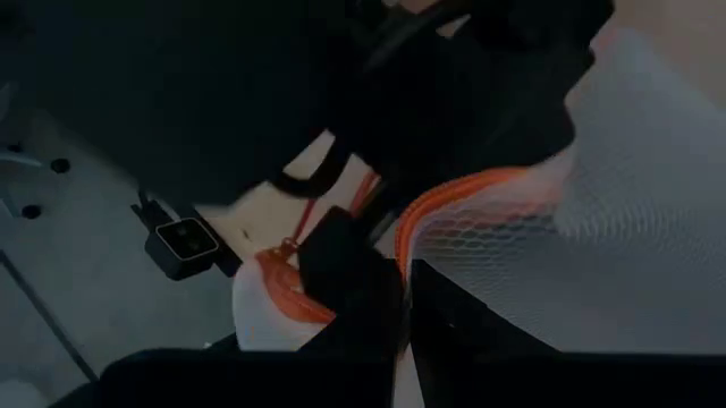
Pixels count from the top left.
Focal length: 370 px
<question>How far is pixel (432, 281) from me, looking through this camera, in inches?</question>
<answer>3.4 inches</answer>
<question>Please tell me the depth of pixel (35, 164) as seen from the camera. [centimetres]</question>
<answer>173.4 centimetres</answer>
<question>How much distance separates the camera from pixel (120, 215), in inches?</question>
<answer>62.9 inches</answer>
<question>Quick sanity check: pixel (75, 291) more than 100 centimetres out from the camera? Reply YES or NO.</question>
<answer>YES</answer>
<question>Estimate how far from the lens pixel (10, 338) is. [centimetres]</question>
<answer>201.1 centimetres</answer>
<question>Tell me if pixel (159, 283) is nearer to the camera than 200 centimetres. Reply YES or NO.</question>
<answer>YES</answer>
